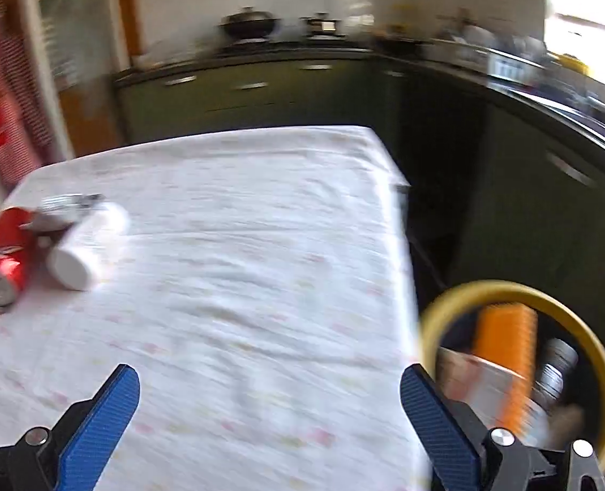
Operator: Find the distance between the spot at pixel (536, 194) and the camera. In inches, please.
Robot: 23.6 in
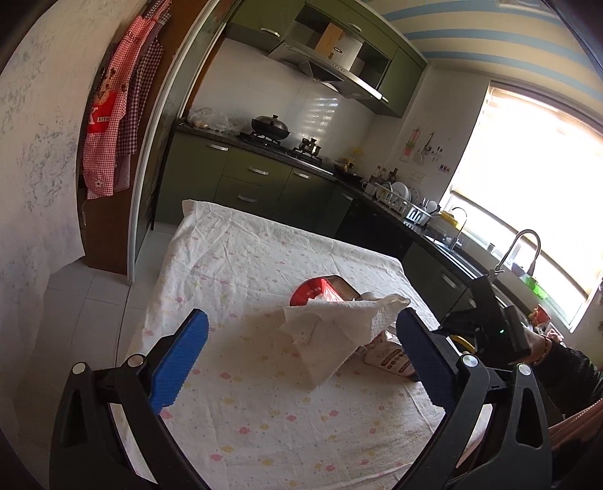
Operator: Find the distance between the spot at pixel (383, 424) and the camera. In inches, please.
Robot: 7.8 in
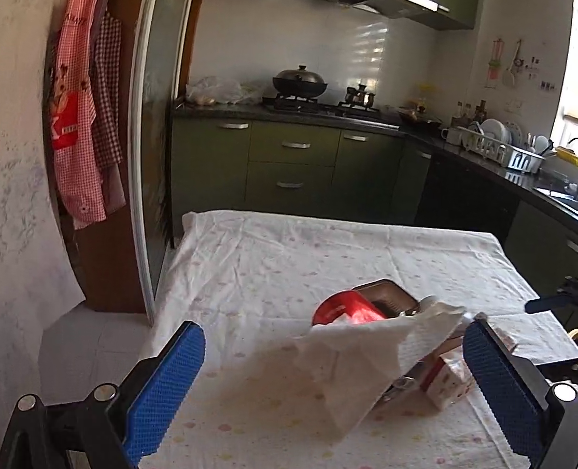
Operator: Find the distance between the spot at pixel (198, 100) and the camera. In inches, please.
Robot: 60.2 in
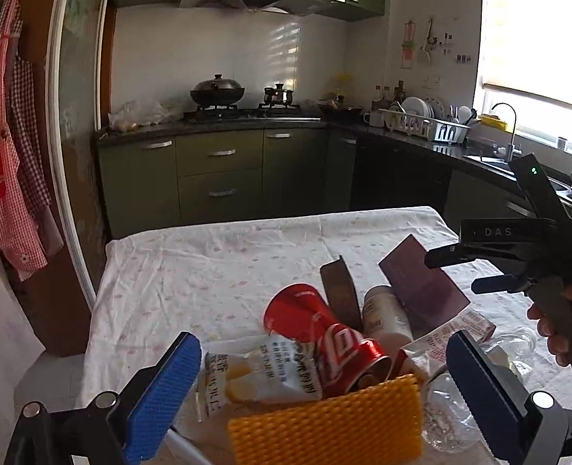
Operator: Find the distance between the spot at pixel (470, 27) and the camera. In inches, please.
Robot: 45.8 in
